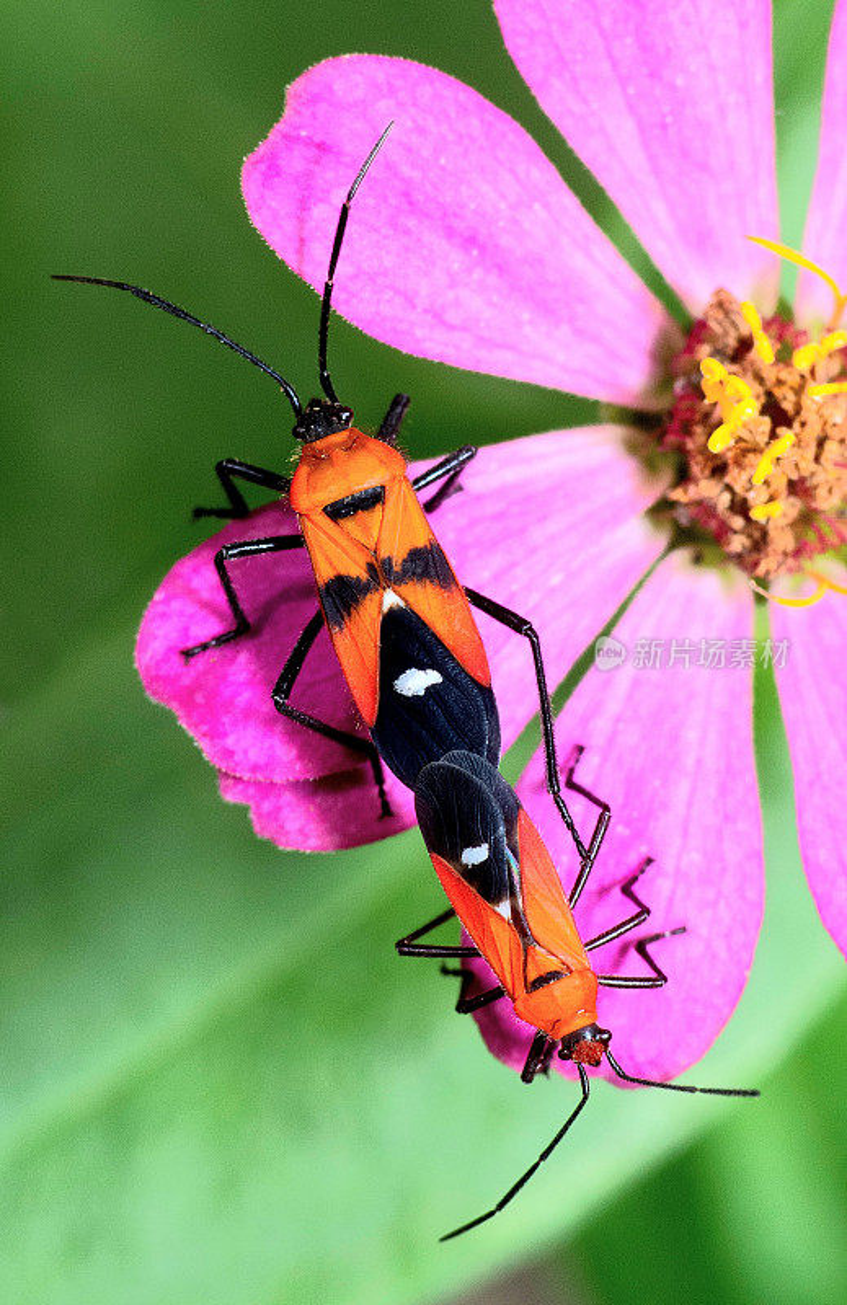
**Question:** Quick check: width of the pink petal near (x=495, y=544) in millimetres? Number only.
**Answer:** 12

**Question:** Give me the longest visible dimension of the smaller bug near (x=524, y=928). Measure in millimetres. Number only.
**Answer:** 13

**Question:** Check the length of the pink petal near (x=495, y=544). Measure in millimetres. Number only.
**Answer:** 20

